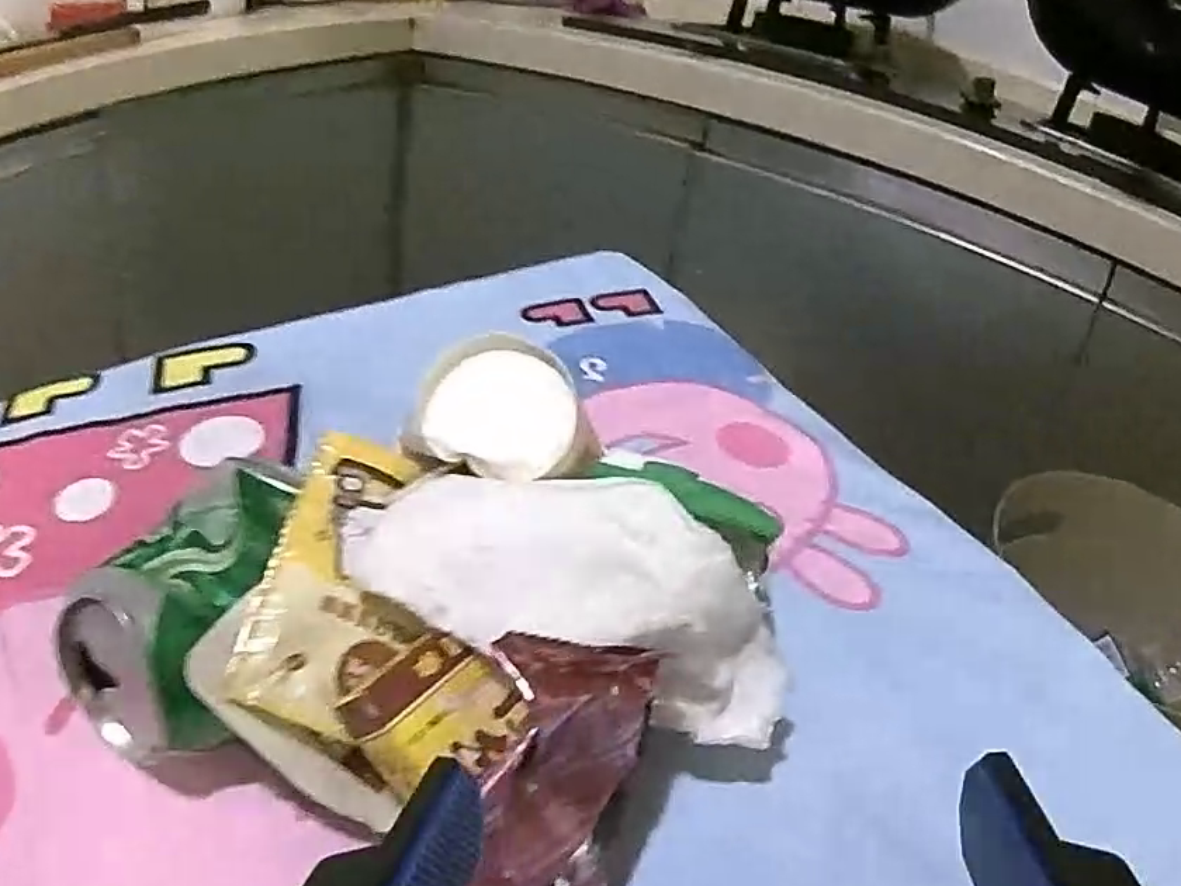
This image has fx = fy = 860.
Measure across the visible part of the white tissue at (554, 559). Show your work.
Actual span ≈ 12.3 cm
Edge pixels: (405, 494), (780, 659)
Apparent span = √((780 − 405)² + (659 − 494)²) = 410 px
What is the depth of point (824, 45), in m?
0.83
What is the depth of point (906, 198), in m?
0.65
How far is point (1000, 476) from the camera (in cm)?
71.3
